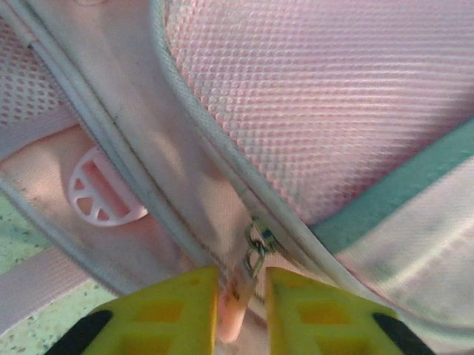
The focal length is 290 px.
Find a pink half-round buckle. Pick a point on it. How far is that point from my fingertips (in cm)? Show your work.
Where the fingertips would meet: at (240, 282), depth ~ 9.3 cm
Pink half-round buckle: at (100, 195), depth ~ 10.2 cm
Forward = object depth - fingertip depth = 10.2 - 9.3 = 0.9 cm
Right of the fingertips ~ -5.0 cm
Down from the fingertips ~ -2.8 cm
Total distance = sqrt(forward**2 + right**2 + down**2) = sqrt(0.9**2 + (-5.0)**2 + (-2.8)**2) = 5.8 cm
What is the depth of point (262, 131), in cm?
8.5
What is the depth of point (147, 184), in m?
0.096
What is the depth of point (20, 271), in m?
0.142
